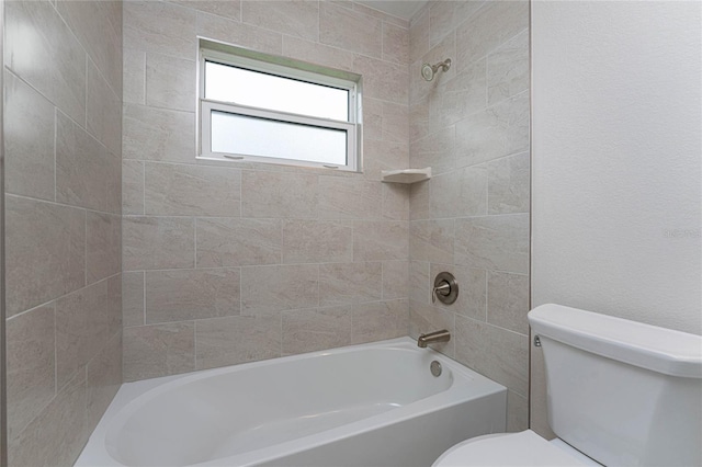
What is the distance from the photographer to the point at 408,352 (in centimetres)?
168

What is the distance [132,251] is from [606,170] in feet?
6.11

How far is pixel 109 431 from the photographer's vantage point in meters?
1.00

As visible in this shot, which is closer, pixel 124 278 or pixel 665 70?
pixel 665 70

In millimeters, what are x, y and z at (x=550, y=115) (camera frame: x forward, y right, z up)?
(1081, 752, 446)

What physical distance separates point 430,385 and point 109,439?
1.38 m

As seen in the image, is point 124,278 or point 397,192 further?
point 397,192

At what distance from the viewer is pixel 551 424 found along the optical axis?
92 cm

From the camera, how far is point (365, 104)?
5.72 ft

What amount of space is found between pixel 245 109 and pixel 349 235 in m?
0.90

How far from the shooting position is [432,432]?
42.5 inches

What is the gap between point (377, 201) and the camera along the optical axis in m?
1.78

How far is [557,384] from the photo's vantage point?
0.88m

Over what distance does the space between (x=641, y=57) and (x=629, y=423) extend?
100 cm

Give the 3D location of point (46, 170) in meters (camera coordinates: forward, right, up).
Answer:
(0.71, -0.76, 0.16)

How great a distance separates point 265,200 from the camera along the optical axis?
1.52m

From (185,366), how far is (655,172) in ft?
6.37

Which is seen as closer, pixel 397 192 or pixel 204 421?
pixel 204 421

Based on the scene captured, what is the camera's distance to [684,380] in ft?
2.09

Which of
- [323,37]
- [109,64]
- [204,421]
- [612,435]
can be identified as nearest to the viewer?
[612,435]

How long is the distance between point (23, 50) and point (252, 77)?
1.11m

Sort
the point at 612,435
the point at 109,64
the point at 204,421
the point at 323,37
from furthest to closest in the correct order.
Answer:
the point at 323,37 → the point at 204,421 → the point at 109,64 → the point at 612,435

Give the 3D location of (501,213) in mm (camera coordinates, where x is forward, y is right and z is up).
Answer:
(1255, 662, 89)
